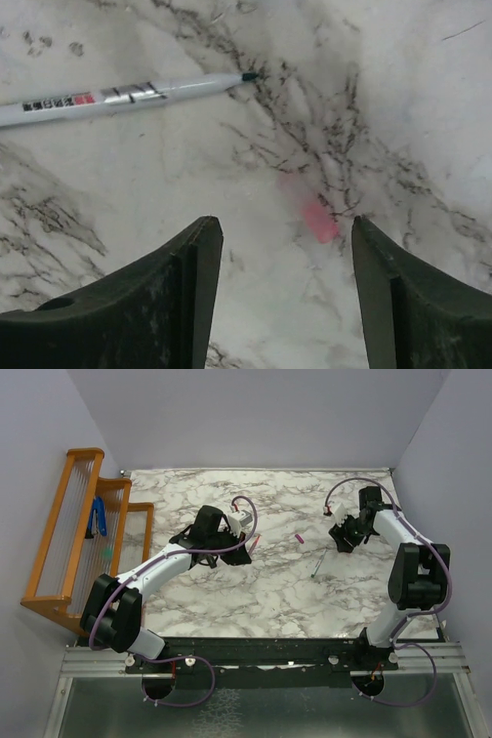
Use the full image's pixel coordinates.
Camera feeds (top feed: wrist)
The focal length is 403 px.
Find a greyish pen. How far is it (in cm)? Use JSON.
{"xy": [103, 101], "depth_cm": 16.7}
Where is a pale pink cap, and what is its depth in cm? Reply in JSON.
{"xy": [314, 212], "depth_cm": 20.4}
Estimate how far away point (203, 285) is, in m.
0.119
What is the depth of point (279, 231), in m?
0.207
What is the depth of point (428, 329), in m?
0.057
